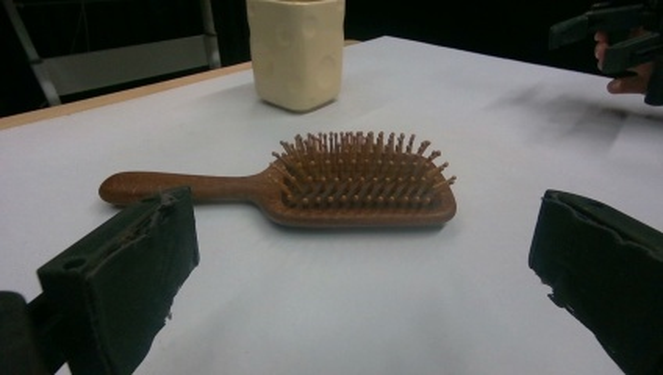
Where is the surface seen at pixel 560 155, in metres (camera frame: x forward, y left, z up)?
(0.316, -0.215, 0.030)

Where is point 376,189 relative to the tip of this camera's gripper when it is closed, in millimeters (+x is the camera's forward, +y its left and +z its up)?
(107, -19, 6)

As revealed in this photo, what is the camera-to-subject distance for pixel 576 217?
2.92 inches

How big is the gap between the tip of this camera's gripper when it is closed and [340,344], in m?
0.080

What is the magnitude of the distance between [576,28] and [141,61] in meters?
1.750

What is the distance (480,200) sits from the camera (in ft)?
0.837

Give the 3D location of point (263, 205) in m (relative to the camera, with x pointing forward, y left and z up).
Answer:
(0.226, 0.045, -0.012)

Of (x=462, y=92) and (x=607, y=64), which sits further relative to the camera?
(x=462, y=92)

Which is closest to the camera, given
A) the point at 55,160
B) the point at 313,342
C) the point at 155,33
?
the point at 313,342

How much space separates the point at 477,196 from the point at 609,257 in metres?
0.201

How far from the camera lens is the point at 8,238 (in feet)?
0.683

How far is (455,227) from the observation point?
0.229 metres

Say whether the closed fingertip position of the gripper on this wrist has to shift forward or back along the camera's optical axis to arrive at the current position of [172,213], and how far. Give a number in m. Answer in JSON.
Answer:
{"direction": "back", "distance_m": 0.036}

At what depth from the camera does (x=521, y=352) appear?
15.8 centimetres

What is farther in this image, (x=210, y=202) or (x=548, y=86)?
(x=548, y=86)

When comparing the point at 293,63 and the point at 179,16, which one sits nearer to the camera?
the point at 293,63

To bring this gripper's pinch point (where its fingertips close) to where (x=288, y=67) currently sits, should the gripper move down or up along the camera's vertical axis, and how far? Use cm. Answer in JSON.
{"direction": "up", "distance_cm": 13.0}

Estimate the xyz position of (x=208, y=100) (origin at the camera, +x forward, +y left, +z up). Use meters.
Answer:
(0.405, 0.147, 0.104)

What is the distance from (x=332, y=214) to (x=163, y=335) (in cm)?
11.0

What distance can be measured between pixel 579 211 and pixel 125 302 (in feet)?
0.315

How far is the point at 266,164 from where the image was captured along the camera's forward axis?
28.8 cm

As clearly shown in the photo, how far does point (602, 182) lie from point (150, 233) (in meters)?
0.338

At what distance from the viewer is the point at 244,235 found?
217 mm

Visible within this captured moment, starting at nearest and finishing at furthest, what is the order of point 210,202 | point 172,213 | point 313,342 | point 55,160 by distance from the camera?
point 172,213
point 313,342
point 210,202
point 55,160

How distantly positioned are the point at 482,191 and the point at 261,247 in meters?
0.174

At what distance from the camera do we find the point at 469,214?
0.790ft

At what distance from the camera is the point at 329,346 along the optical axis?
0.158 metres
